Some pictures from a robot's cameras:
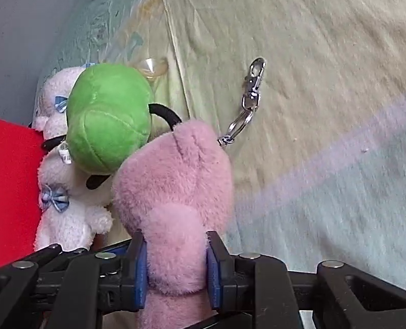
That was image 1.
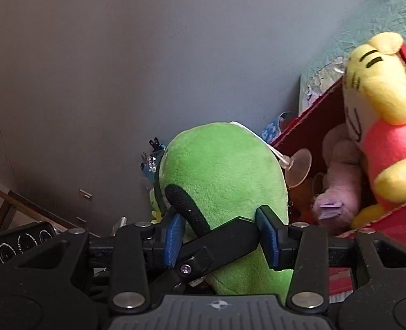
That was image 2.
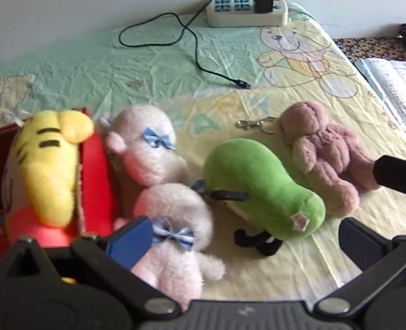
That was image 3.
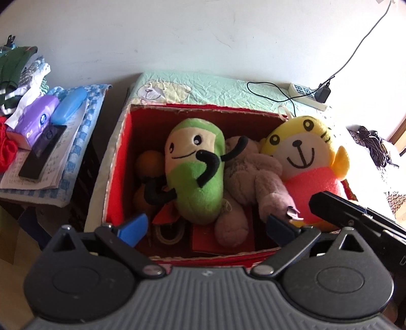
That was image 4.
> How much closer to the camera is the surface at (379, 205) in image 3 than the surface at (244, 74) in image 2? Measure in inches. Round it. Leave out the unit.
21
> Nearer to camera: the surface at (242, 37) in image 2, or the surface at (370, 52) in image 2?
surface at (370, 52) in image 2
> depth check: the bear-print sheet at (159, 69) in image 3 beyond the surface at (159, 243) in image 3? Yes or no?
Yes
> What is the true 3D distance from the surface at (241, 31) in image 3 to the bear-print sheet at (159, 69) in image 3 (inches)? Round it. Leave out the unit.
8
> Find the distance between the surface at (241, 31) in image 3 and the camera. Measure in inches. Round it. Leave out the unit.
22
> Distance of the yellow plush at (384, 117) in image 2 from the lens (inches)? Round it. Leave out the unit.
8
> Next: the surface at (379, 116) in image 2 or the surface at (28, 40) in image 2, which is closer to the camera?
surface at (379, 116) in image 2
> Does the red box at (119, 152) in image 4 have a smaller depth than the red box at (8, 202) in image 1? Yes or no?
Yes
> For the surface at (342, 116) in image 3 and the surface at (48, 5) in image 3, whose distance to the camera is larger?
surface at (48, 5) in image 3
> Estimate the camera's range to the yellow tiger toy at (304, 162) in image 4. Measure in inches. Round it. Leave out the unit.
8
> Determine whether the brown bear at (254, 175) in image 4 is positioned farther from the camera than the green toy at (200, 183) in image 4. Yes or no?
Yes
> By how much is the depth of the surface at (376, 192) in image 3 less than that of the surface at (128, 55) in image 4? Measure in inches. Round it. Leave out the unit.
7
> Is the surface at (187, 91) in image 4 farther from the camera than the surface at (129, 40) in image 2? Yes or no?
No
